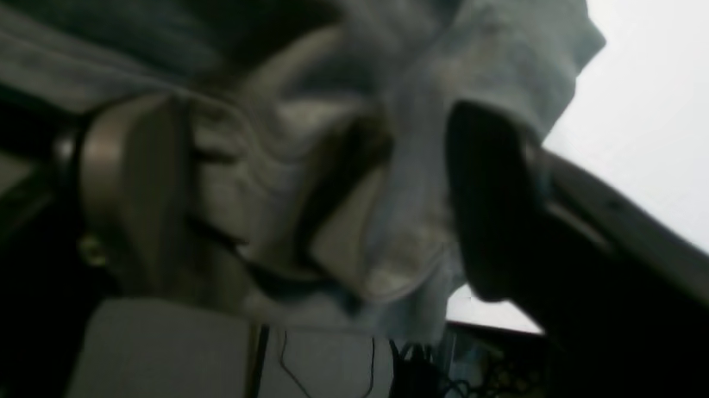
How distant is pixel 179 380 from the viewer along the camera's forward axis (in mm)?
1063

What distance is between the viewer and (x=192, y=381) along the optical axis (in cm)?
107.6

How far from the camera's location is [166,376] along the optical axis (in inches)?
41.31

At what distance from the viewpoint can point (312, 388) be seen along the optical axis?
1169mm

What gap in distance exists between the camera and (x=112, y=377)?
3.279ft

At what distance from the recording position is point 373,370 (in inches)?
49.35
